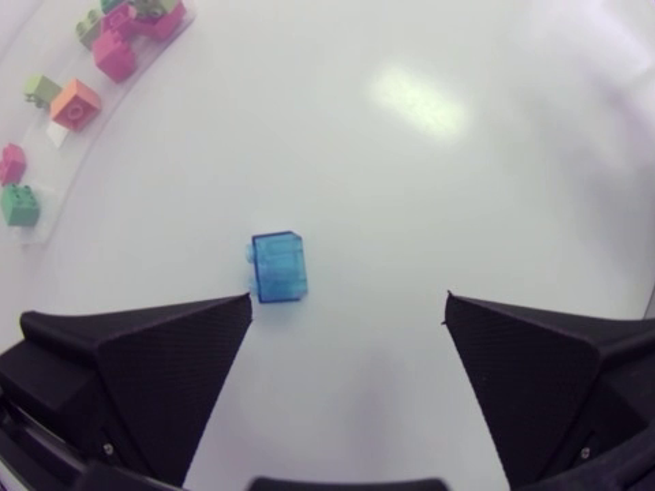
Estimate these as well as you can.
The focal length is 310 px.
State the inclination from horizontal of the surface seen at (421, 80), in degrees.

0 deg.

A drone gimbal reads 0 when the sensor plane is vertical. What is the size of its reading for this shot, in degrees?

87 deg.

